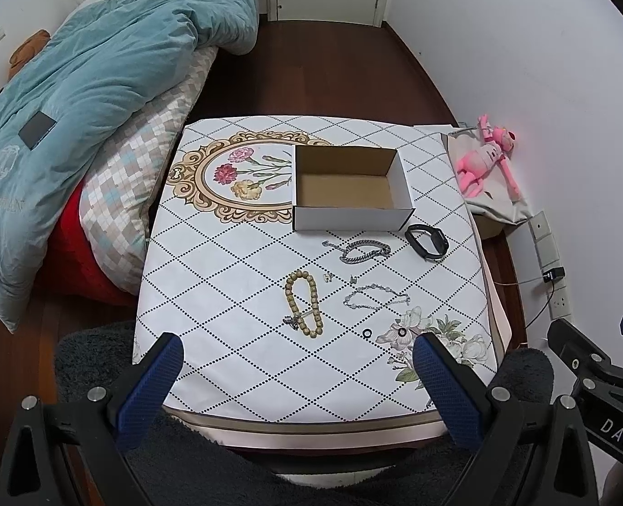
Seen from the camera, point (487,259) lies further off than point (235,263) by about 20.5 inches.
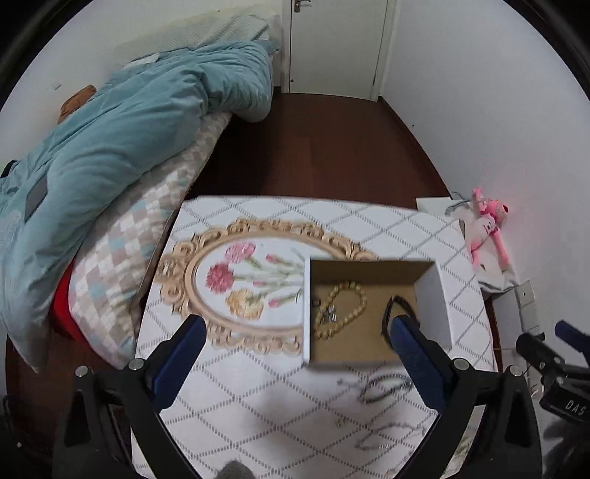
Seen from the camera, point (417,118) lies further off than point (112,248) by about 34.9 inches.
